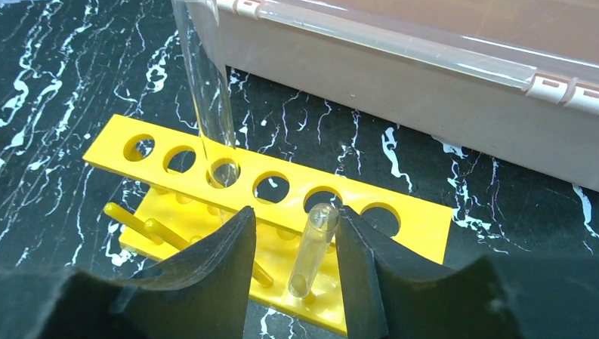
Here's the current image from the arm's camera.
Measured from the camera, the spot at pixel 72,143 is 0.340 meters away.
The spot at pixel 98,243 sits 0.283 meters from the camera.
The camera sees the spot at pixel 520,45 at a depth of 0.183 meters.
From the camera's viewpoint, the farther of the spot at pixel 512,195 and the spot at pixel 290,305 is the spot at pixel 512,195.
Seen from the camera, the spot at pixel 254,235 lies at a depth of 0.148 meters.
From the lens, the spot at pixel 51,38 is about 0.430 meters away.
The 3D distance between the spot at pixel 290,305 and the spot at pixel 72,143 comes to 0.284 meters.
